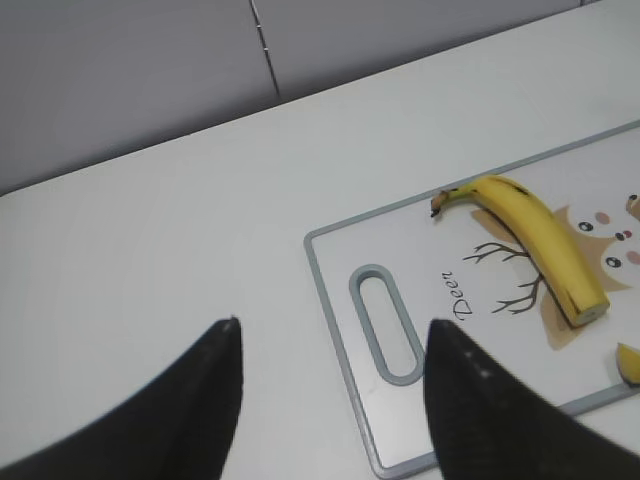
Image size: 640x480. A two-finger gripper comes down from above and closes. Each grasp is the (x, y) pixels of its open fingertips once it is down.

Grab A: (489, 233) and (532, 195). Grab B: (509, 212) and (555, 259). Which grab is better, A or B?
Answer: A

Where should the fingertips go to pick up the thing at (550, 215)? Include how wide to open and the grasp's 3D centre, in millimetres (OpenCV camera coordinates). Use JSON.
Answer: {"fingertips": [[503, 270], [580, 223]], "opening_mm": 81, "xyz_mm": [188, 19, 423]}

